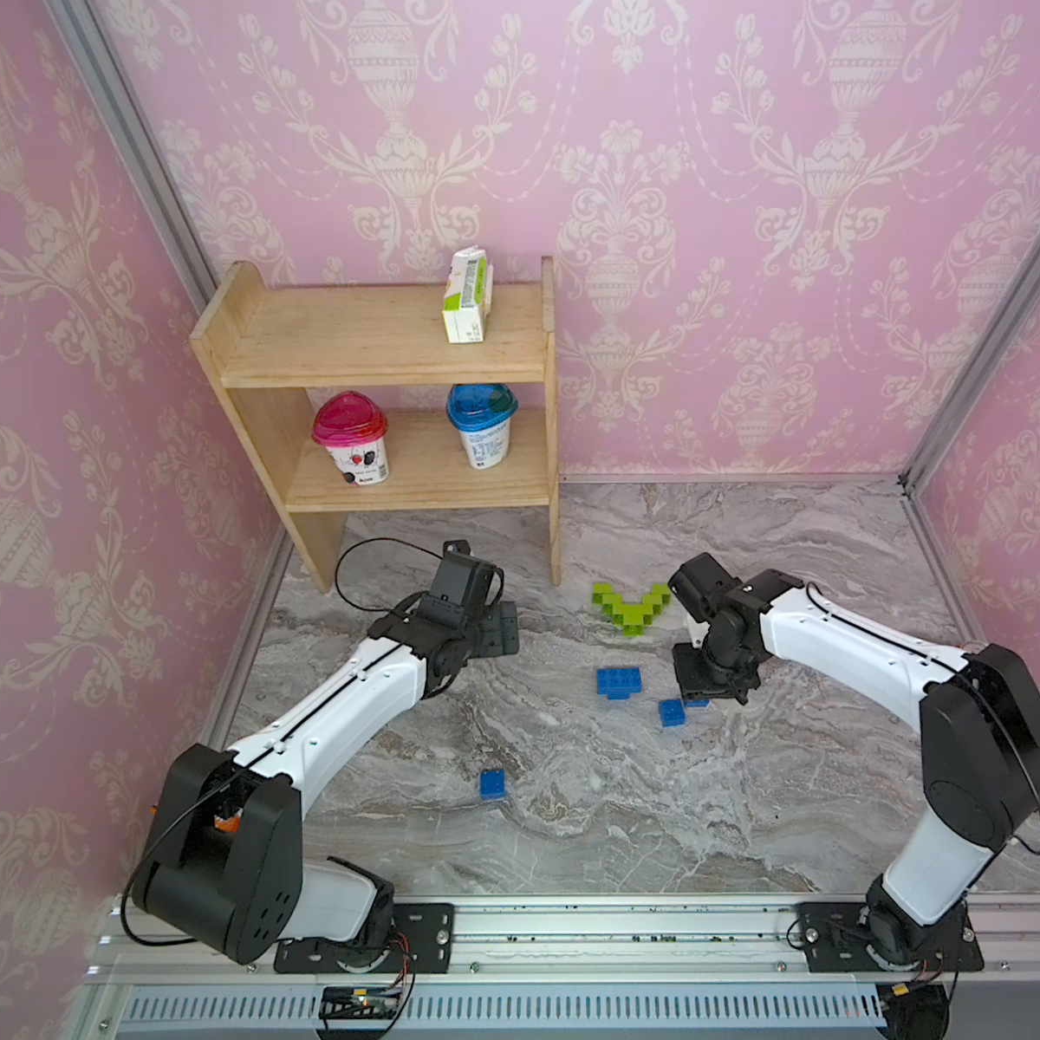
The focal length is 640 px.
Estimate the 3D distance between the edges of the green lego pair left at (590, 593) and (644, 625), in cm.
10.0
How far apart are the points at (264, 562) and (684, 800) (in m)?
0.83
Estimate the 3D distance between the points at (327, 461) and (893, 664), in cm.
72.5
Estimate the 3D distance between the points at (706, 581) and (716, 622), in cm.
6.8
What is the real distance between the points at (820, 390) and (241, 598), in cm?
104.9
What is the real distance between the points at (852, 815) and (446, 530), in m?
0.77
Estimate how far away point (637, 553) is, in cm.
112.1
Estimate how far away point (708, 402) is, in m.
1.13
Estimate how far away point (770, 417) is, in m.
1.15
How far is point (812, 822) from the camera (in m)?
0.84
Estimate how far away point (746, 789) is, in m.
0.86
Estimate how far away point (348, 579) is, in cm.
109.2
